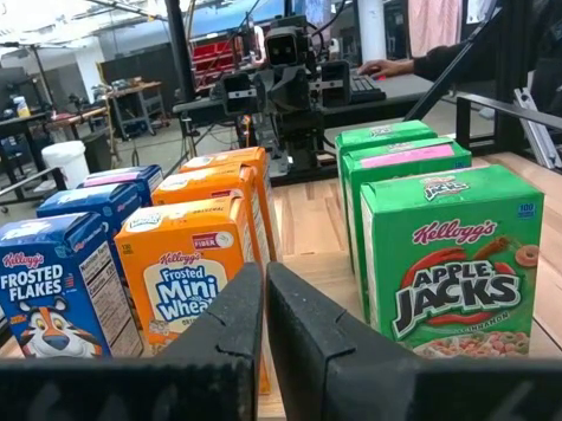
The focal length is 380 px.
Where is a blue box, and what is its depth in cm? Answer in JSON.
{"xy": [44, 257], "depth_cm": 23.9}
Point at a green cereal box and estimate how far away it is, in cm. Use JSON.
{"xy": [452, 220], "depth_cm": 17.5}
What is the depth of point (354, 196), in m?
0.250
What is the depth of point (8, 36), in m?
4.420
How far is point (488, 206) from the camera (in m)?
0.170
